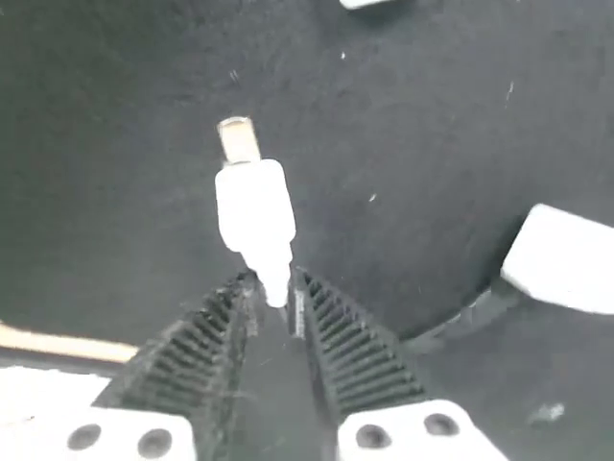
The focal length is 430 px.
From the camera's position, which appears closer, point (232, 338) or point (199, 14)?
point (232, 338)

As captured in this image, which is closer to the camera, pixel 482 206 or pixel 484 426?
pixel 482 206

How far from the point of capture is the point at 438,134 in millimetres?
161

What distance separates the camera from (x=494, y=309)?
0.188 m

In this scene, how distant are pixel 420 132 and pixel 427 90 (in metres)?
0.014

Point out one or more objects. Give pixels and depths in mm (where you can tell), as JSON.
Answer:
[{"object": "white two-prong plug", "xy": [251, 206]}, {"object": "white outlet socket", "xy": [567, 260], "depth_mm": 166}]

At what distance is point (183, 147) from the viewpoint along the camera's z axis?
15.5 cm

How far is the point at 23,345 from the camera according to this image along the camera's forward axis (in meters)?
0.176

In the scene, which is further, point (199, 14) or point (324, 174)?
point (324, 174)

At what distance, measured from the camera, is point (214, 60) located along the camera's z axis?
0.146 metres

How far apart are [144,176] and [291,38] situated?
70 mm

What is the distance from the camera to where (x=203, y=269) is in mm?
170

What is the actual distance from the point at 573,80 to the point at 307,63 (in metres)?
0.097

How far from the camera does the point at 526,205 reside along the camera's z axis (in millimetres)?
173

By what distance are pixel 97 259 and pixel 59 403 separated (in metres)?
0.069

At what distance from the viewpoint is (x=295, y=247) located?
0.171 m

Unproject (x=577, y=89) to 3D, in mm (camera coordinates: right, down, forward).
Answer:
(100, -49, 159)

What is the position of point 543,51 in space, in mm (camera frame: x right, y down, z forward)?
(85, -61, 154)
